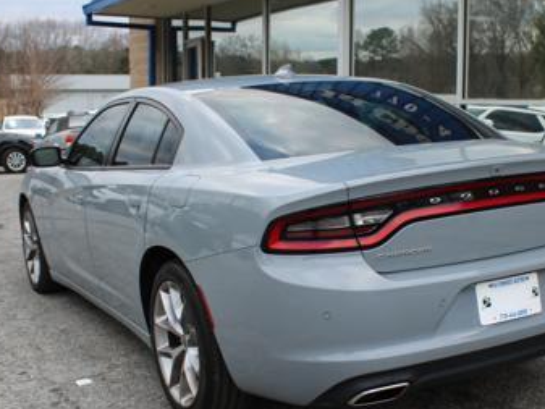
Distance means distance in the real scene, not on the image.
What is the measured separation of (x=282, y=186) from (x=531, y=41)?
581cm

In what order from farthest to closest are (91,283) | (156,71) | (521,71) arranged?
(156,71)
(521,71)
(91,283)

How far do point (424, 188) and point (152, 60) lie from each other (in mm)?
15143

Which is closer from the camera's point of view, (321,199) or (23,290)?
(321,199)

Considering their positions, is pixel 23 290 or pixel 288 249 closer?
pixel 288 249

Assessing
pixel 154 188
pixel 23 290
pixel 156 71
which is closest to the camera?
pixel 154 188

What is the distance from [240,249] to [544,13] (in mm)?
5948

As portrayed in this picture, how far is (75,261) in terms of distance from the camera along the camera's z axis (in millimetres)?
5357

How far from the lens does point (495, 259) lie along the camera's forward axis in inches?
128

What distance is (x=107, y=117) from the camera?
5.26 m

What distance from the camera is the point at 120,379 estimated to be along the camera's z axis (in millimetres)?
4528

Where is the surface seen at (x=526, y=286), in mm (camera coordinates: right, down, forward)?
(1009, 327, 3294)

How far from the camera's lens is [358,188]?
3042mm

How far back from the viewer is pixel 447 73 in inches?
370

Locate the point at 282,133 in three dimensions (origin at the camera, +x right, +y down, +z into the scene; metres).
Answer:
(0.05, -0.32, 3.86)

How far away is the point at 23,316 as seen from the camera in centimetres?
599

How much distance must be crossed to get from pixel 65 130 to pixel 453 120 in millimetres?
17005

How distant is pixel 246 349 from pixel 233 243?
0.41m

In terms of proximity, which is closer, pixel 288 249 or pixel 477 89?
pixel 288 249

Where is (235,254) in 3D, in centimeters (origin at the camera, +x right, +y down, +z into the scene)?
(-14, 19, 321)

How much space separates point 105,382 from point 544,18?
570 centimetres

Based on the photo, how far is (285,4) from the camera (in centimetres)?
1282

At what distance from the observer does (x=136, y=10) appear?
1577cm
